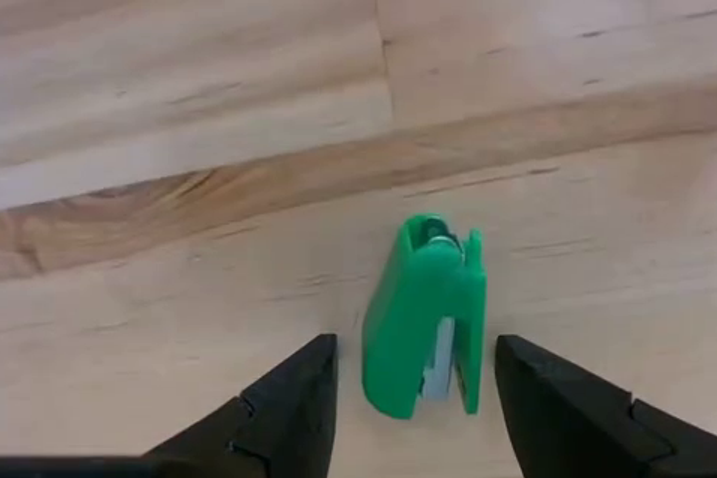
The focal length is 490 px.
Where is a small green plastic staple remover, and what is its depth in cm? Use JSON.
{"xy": [422, 331], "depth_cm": 8.8}
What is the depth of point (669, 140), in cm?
8.6
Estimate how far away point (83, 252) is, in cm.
10.1
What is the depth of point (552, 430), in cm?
7.6
